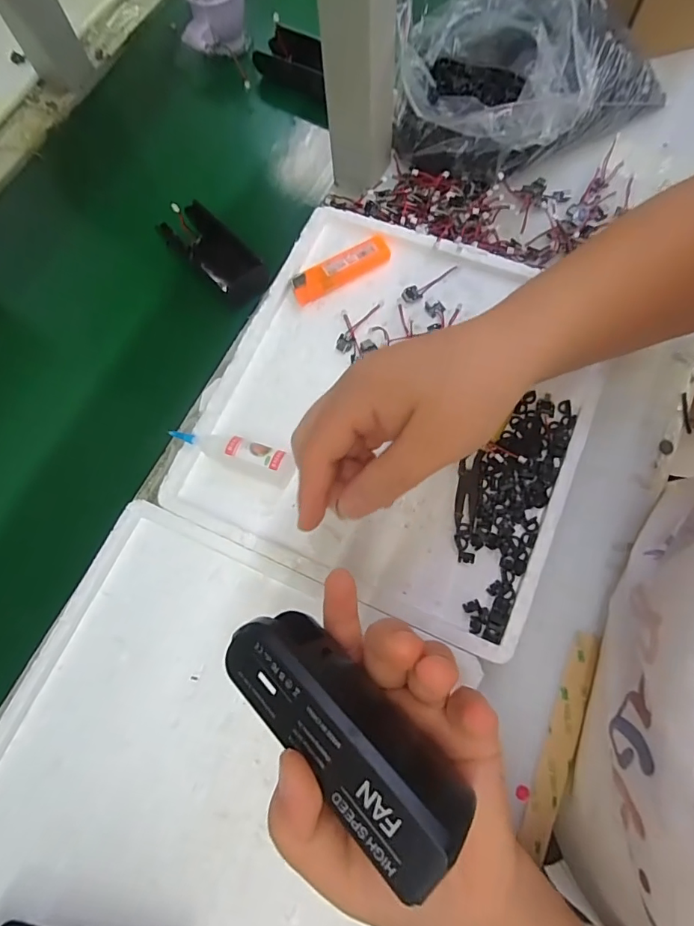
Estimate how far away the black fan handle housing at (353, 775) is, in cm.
18.0
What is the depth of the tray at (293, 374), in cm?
33.1
